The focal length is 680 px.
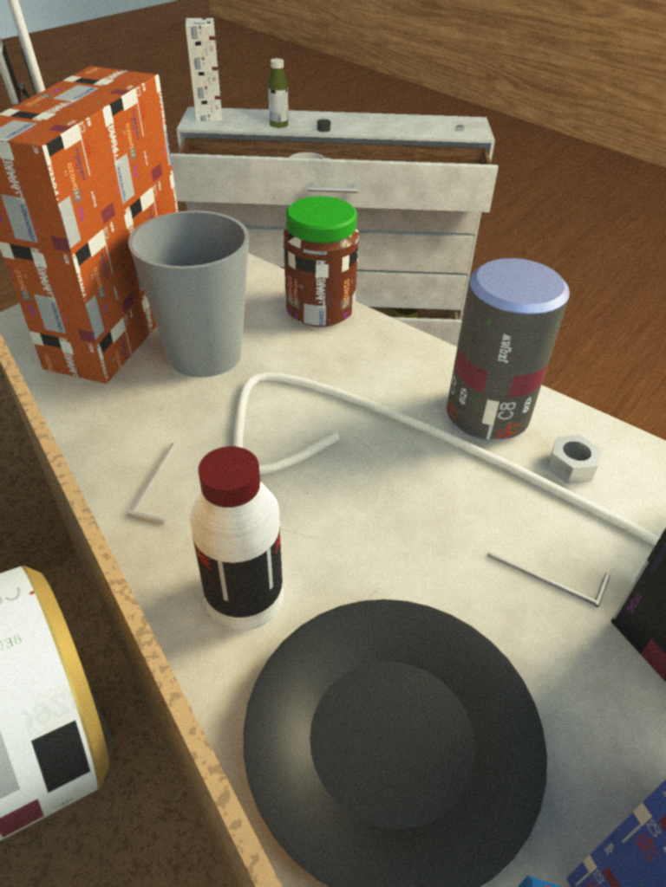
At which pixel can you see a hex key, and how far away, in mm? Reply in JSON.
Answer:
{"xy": [146, 488], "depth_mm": 470}

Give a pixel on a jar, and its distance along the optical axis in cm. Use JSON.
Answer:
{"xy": [320, 260], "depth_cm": 56.6}

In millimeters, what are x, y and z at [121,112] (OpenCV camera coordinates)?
(-153, -241, 492)

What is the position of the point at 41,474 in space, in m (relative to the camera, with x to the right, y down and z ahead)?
(-0.162, 0.017, 0.375)

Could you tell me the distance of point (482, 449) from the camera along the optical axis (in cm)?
50.2

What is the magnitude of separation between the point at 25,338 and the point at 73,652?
0.476m

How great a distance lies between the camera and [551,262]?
2.441 metres

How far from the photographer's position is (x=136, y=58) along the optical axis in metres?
4.070

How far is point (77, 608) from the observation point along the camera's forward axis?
1.321ft

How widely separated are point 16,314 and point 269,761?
0.476 metres

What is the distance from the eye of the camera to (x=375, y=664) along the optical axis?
1.248 feet

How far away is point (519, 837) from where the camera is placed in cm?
31.0

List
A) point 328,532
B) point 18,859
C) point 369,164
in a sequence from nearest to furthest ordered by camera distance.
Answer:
1. point 18,859
2. point 328,532
3. point 369,164

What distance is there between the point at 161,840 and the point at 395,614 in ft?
0.538

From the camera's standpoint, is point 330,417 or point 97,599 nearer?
point 97,599

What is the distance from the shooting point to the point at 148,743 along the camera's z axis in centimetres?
34.8

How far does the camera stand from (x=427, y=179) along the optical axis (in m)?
1.586

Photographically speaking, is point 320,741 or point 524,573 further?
point 524,573

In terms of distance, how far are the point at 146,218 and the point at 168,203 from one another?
0.125ft
